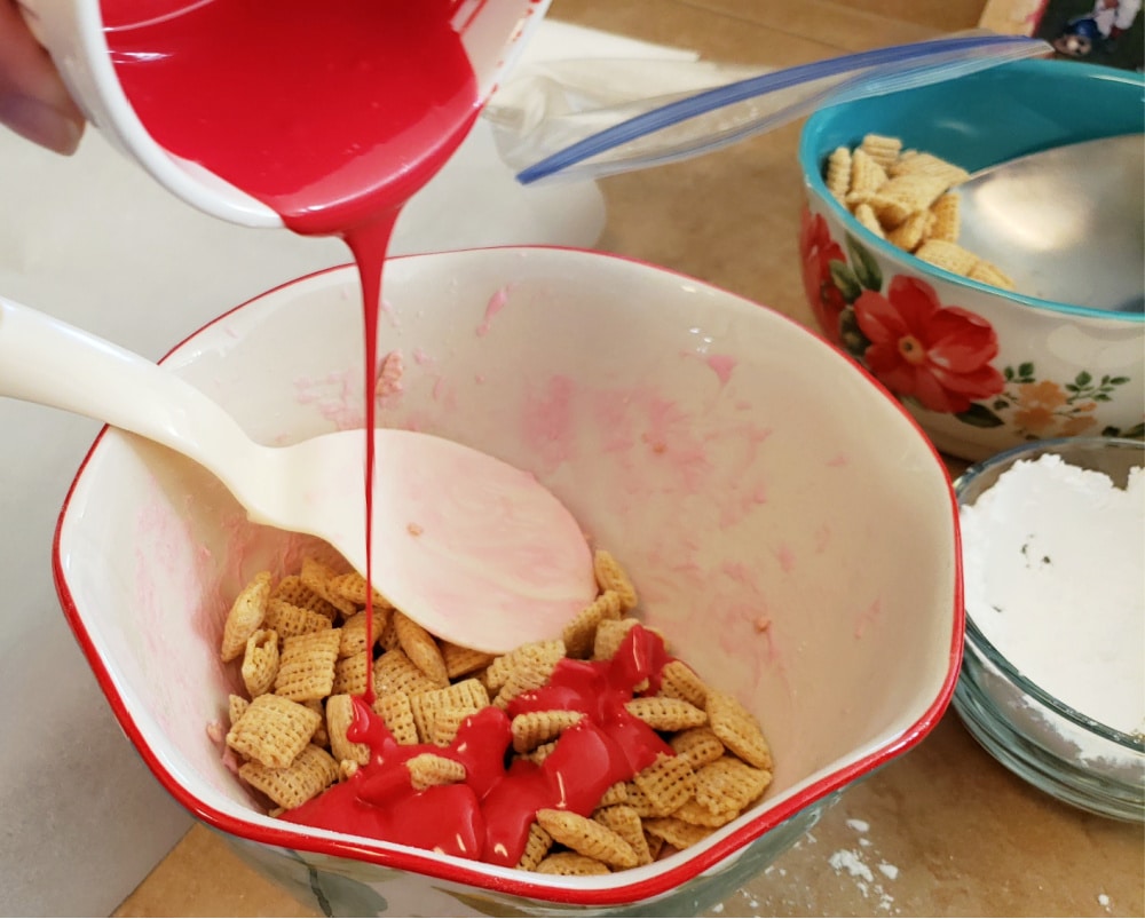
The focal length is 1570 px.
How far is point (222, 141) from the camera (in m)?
0.434
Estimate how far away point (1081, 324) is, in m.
0.565
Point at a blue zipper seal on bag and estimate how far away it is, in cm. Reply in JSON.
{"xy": [796, 76], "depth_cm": 57.4}
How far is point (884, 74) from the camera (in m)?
0.580
